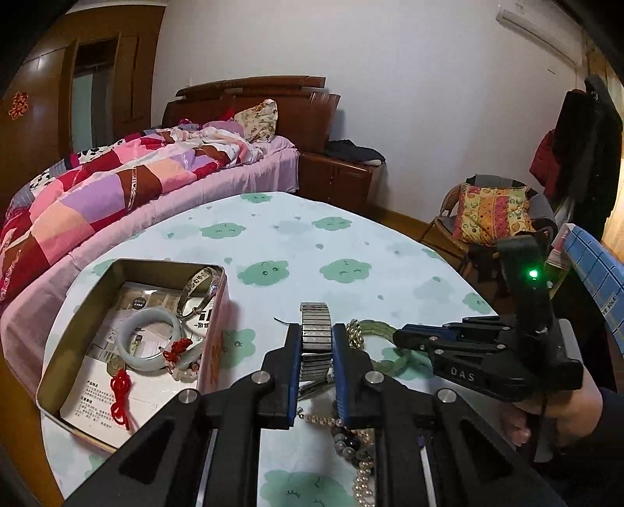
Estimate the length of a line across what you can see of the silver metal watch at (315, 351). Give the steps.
Real size ≈ 4.5 cm
Endpoints: (315, 302), (315, 380)
Size in pixels = 380 - 302 = 78 px
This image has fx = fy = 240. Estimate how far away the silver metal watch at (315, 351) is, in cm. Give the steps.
Distance = focal length * real size / size in pixels = 240 * 4.5 / 78 = 13.8 cm
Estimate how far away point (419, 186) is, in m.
1.70
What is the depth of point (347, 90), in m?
1.48
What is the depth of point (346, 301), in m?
0.28
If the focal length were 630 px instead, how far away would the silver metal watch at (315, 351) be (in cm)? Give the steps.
Distance = focal length * real size / size in pixels = 630 * 4.5 / 78 = 36.3 cm
